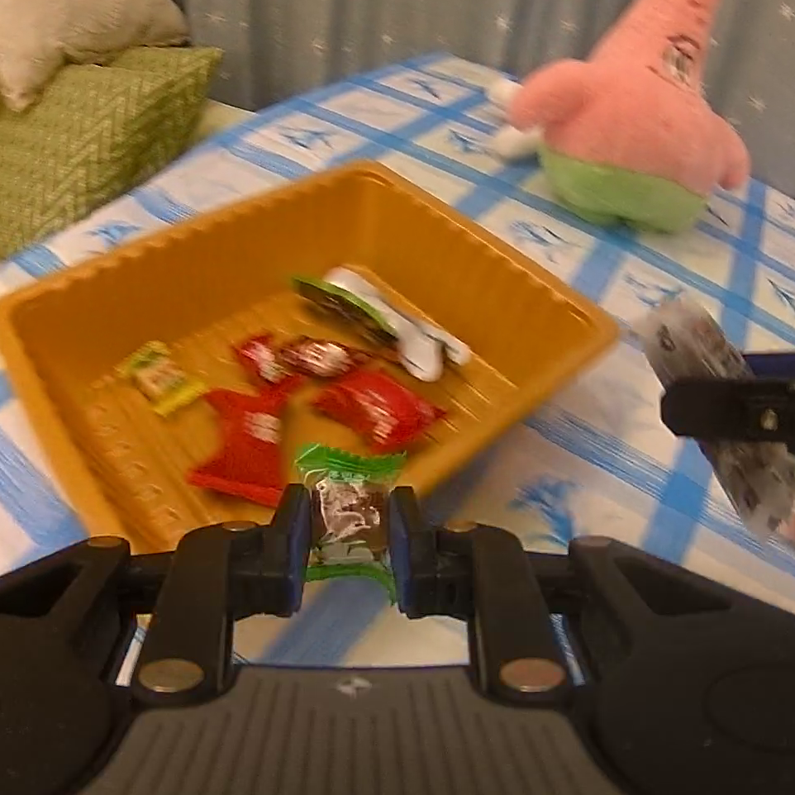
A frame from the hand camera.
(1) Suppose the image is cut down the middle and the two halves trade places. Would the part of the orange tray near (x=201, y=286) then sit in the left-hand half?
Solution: no
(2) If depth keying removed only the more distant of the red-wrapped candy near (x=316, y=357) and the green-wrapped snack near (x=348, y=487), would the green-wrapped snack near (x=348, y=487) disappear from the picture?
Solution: no
